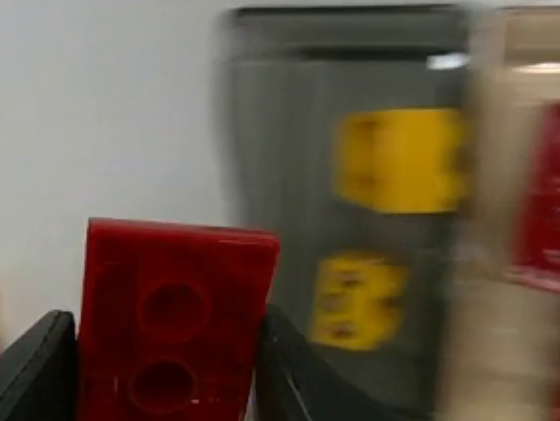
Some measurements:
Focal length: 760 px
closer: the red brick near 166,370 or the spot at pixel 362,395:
the spot at pixel 362,395
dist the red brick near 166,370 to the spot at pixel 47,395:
28 mm
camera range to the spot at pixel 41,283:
351 mm
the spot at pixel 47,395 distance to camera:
109 mm
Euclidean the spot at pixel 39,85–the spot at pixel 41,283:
93 mm
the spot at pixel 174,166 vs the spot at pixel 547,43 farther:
the spot at pixel 174,166
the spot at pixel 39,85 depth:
340 mm
